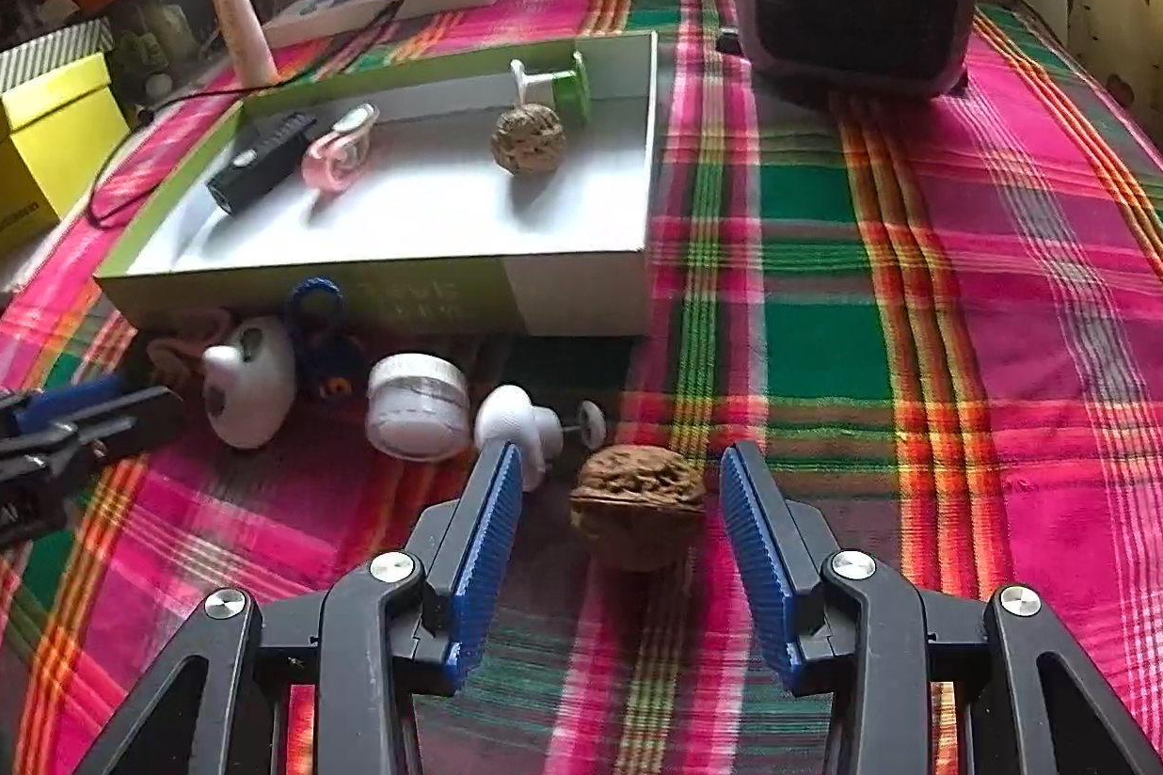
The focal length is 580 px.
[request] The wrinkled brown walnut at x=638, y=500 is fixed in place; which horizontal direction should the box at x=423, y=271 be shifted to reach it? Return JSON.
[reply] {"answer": "right"}
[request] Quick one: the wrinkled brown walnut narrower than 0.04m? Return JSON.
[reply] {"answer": true}
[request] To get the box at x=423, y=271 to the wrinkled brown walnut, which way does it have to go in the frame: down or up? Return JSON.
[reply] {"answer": "down"}
